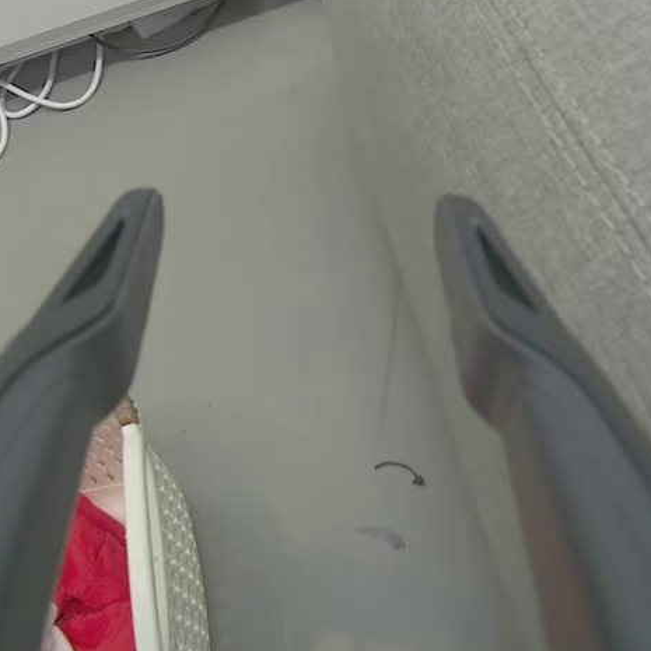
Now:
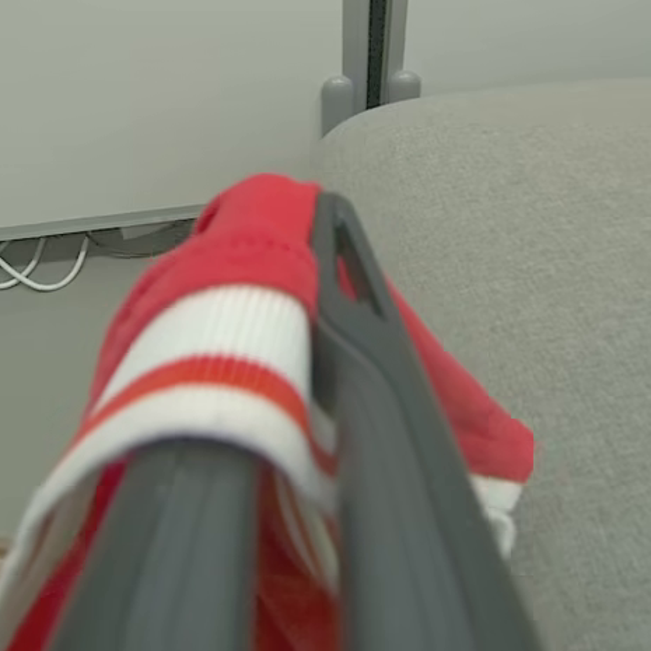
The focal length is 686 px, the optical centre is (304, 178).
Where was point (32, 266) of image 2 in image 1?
[49, 86]
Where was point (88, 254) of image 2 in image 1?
[106, 60]
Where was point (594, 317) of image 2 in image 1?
out of view
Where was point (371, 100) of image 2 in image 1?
out of view
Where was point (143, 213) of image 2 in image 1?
out of view
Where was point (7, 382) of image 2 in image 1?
[49, 209]
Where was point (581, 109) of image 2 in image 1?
out of view
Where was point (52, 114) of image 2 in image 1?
out of view
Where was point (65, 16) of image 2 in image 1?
out of view
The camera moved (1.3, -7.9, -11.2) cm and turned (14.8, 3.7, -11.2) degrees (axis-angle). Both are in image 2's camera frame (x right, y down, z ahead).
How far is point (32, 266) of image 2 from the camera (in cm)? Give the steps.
In image 1: (49, 86)
Lens distortion: small
With the camera's turn undone = (49, 86) rotated by (-14.8, -3.7, 11.2) degrees = (6, 210)
Shift in y = 210 - 266 = -56 px
Pixels from centre = 210 - 178 = 32 px
Depth = (focal length * move down - pixels from centre * move ahead) / shift = (686 * (-7.9) - 32 * (-11.2)) / (-56) = (-5419.4 - (-358.4)) / (-56) = -5061 / (-56) = 90.4 cm
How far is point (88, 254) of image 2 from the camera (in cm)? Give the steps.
In image 1: (106, 60)
Lens distortion: small
With the camera's turn undone = (106, 60) rotated by (-14.8, -3.7, 11.2) degrees = (71, 196)
Shift in y = 196 - 254 = -58 px
Pixels from centre = 196 - 178 = 18 px
Depth = (focal length * move down - pixels from centre * move ahead) / shift = (686 * (-7.9) - 18 * (-11.2)) / (-58) = (-5419.4 - (-201.6)) / (-58) = -5217.8 / (-58) = 90.0 cm
